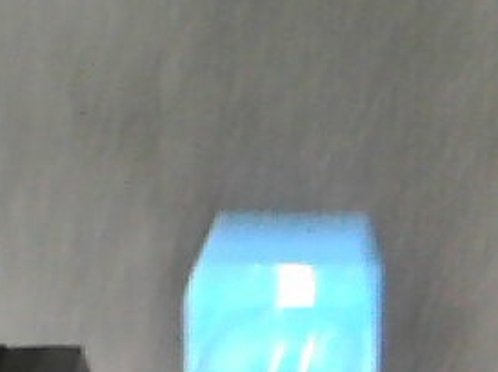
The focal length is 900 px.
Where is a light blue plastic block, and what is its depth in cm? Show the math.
Position in the image: (282, 303)
Opposite edges: (184, 365), (378, 365)
Span in the image = 378 − 184 = 194 px
Physical span ≈ 3.2 cm
Depth = focal length × physical span ÷ span in the image = 900 × 3.2 ÷ 194 = 14.8 cm
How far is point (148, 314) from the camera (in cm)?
18.6
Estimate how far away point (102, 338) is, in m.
0.187
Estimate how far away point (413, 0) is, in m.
0.177
